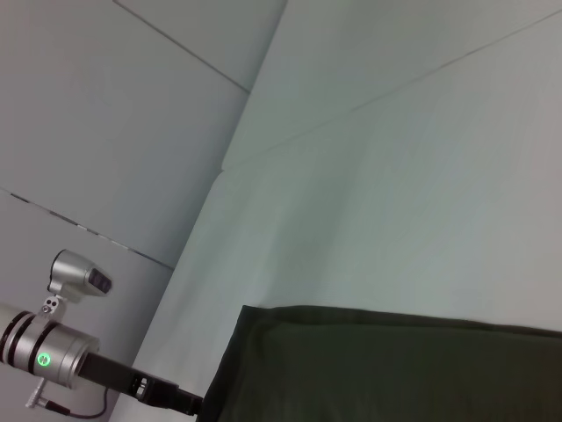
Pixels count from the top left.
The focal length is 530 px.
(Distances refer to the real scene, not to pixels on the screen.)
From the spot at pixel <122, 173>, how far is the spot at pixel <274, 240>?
45.7 centimetres

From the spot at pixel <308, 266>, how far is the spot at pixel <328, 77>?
33.9 centimetres

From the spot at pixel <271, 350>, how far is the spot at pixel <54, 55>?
72.2 centimetres

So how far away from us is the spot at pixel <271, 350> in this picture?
54.9 centimetres

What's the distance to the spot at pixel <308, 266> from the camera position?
59.0 centimetres

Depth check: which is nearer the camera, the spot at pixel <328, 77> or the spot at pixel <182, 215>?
the spot at pixel <328, 77>

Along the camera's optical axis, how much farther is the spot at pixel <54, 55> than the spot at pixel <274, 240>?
27.6 centimetres

